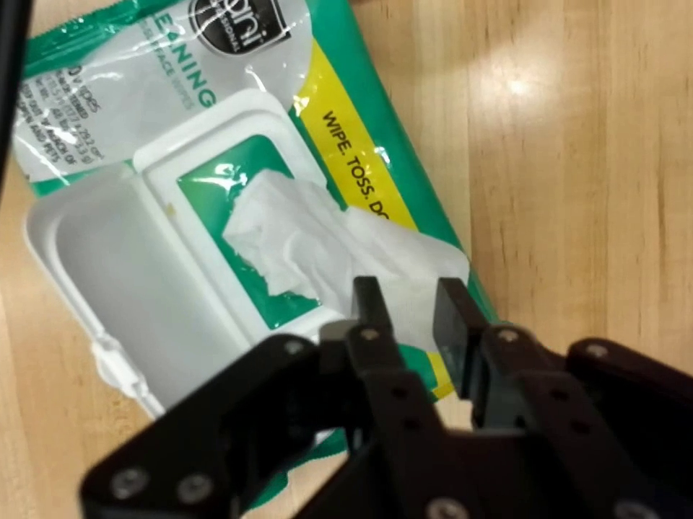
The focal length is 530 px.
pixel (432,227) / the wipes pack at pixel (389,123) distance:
5 cm.
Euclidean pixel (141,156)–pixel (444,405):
21 cm.
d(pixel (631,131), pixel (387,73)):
14 cm.
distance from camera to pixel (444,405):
30 cm.
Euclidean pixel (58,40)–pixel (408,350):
19 cm.
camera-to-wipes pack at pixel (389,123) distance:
22 cm.
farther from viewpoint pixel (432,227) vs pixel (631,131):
Pixel (631,131).
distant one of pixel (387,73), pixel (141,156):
Pixel (387,73).
